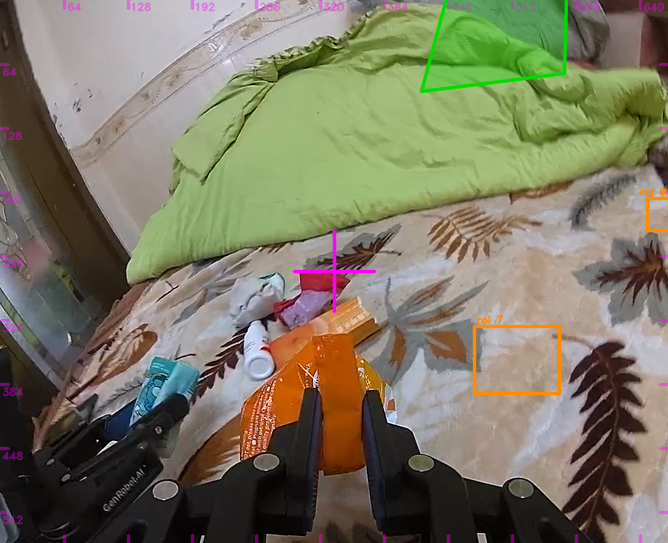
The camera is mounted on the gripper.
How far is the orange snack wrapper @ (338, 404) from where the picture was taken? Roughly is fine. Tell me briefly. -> Close to 111mm.
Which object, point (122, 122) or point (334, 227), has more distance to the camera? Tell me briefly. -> Point (122, 122) sits farther back.
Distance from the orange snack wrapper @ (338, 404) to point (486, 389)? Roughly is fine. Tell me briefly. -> 141mm
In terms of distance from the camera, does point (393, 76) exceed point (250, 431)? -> yes
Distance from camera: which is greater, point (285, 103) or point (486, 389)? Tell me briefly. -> Point (285, 103) is the more distant one.
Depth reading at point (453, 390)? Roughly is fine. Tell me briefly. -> 213mm, roughly.
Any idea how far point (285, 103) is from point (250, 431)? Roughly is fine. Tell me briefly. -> Estimated: 665mm.
